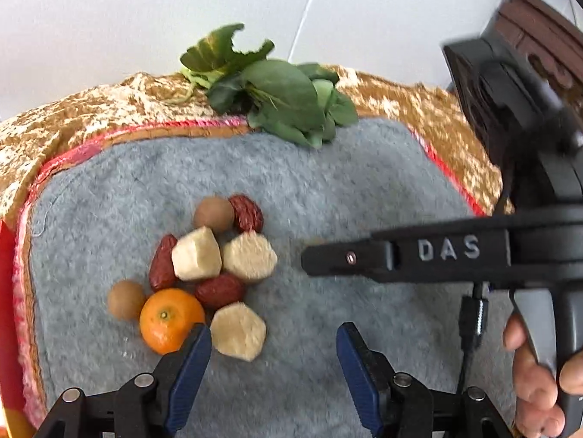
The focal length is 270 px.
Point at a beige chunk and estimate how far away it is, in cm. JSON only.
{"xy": [238, 329], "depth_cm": 12.7}
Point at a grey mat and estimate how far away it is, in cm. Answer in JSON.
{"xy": [329, 183], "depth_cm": 19.8}
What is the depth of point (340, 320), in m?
0.152
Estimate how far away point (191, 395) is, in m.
0.082
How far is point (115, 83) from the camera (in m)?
0.221
